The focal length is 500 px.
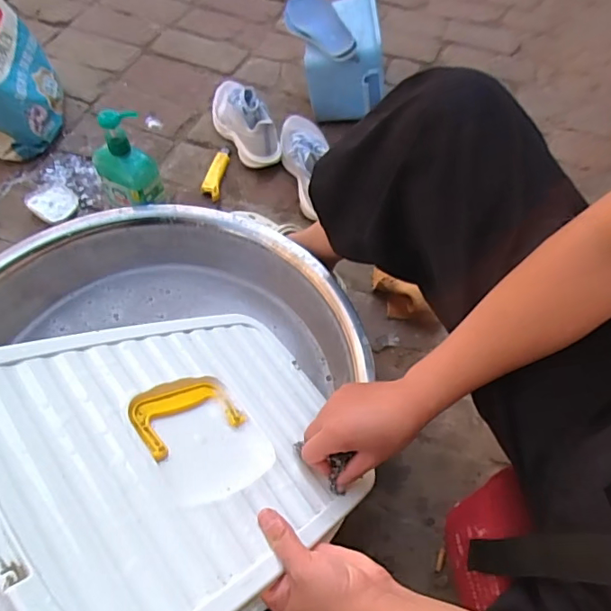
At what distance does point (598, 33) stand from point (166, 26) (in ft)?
3.86

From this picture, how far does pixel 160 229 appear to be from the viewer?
32.81 inches

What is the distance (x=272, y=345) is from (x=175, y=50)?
103.6cm

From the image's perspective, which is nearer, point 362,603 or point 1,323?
point 362,603

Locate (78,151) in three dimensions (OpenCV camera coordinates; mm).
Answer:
(-500, -338, 1130)

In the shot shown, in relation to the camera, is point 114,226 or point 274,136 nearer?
point 114,226

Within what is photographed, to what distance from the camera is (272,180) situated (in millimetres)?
1071

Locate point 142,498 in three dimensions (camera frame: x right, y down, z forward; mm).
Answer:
(-126, 150, 388)

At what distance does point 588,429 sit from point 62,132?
1.17 metres

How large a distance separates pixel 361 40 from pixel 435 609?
100.0 centimetres

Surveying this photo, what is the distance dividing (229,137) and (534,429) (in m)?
0.90

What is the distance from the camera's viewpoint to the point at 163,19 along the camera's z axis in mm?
1407

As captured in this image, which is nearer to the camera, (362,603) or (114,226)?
(362,603)

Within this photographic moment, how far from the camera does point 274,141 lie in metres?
1.02

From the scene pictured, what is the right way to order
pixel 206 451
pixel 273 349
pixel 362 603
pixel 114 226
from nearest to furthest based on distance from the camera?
1. pixel 362 603
2. pixel 206 451
3. pixel 273 349
4. pixel 114 226

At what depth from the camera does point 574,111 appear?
47.41 inches

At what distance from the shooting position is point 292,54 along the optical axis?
1305 mm

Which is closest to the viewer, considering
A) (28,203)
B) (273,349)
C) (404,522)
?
(273,349)

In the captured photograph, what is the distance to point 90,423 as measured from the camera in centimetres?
40.6

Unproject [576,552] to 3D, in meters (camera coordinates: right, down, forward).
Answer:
(0.193, 0.176, 0.352)

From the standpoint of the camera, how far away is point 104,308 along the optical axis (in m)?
0.83

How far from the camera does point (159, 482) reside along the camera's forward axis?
40.7 cm

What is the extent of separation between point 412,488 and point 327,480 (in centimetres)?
29.0
